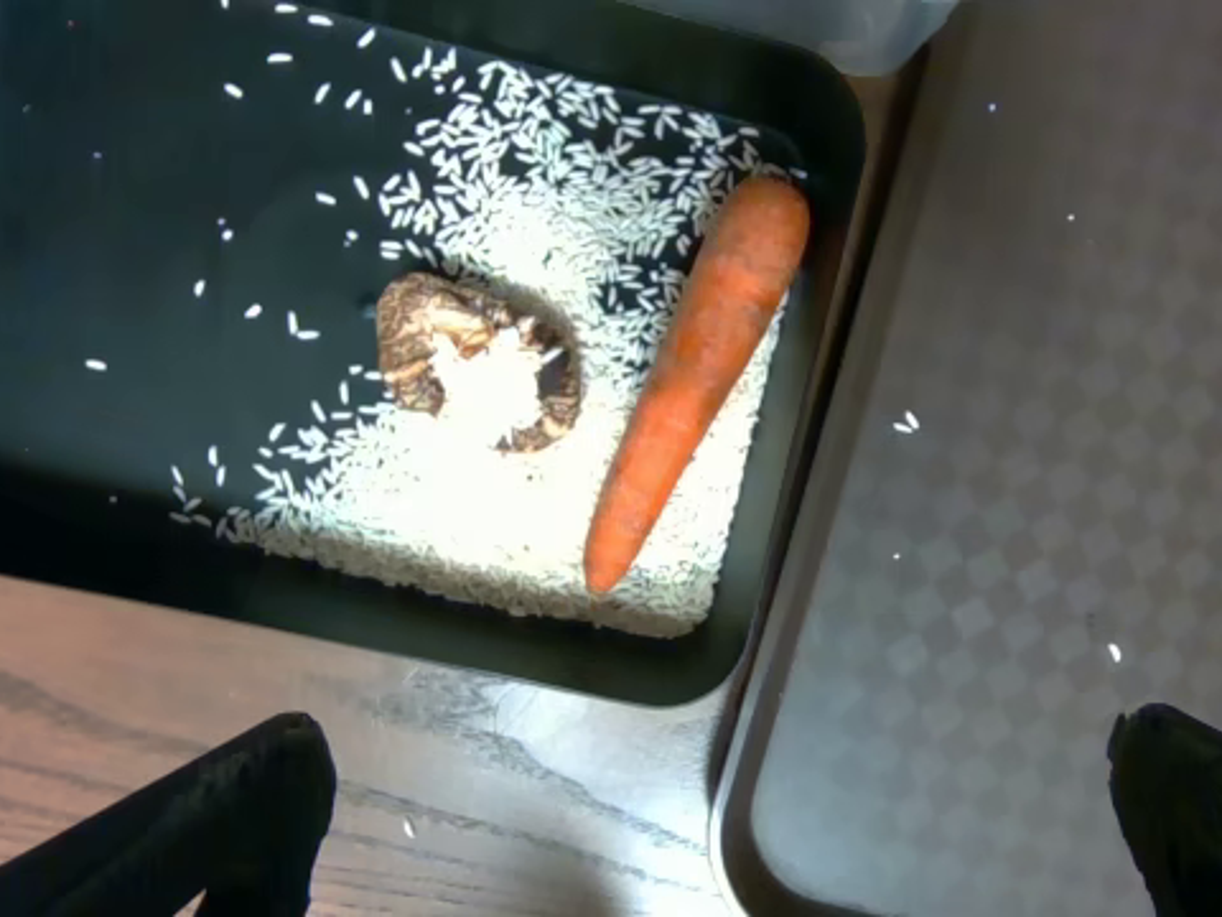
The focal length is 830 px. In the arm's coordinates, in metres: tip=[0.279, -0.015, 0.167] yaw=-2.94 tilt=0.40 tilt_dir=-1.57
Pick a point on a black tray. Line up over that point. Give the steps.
Black tray: pixel (14, 513)
Going straight down, the gripper lands at: (675, 529)
Error right in the image ≈ -0.203 m
Error up in the image ≈ 0.004 m
Image right, in the arm's axes = (cos(yaw), sin(yaw)) = (cos(-2.94), sin(-2.94)) = (-0.980, -0.200)
Image up, in the arm's axes = (-sin(yaw), cos(yaw)) = (0.200, -0.980)
Move = error right × image right + error up × image up = -0.203 × (-0.980, -0.200) + 0.004 × (0.200, -0.980) = (0.200, 0.037) m
Goal = tip + move = (0.279, -0.015) + (0.200, 0.037) = (0.479, 0.022) m
Distance to move = √(0.200² + 0.037²) = 0.203 m
Lined up already (within 0.02 m)? 0.203 ≥ 0.02, so no
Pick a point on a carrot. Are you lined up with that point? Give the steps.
Carrot: pixel (754, 243)
Going straight down, the gripper lands at: (675, 529)
Error right in the image ≈ 0.020 m
Error up in the image ≈ 0.085 m
Image right, in the arm's axes = (cos(yaw), sin(yaw)) = (cos(-2.94), sin(-2.94)) = (-0.980, -0.200)
Image up, in the arm's axes = (-sin(yaw), cos(yaw)) = (0.200, -0.980)
Move = error right × image right + error up × image up = 0.020 × (-0.980, -0.200) + 0.085 × (0.200, -0.980) = (-0.003, -0.087) m
Goal = tip + move = (0.279, -0.015) + (-0.003, -0.087) = (0.276, -0.102) m
Distance to move = √((-0.003)² + (-0.087)²) = 0.087 m
Lined up (within 0.02 m)? 0.087 ≥ 0.02, so no
